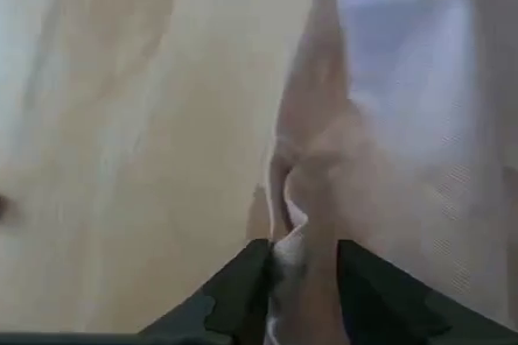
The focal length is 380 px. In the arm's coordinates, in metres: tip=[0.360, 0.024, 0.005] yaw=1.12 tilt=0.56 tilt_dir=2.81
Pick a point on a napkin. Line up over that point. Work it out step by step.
Napkin: at (294, 229)
Where the gripper would land: (302, 257)
Error right in the picture: about -0.002 m
Error up in the picture: about 0.009 m
Picture right, in the arm's axes = (cos(yaw), sin(yaw)) = (cos(1.12), sin(1.12)) = (0.436, 0.900)
Picture up, in the arm's axes = (-sin(yaw), cos(yaw)) = (-0.900, 0.436)
Move = error right * picture right + error up * picture up = -0.002 * (0.436, 0.900) + 0.009 * (-0.900, 0.436) = (-0.009, 0.002) m
New position = tip + move = (0.360, 0.024) + (-0.009, 0.002) = (0.351, 0.026) m
Distance to move = sqrt((-0.009)^2 + 0.002^2) = 0.009 m
Already lined up (within 0.02 m)? 0.009 < 0.02, so yes
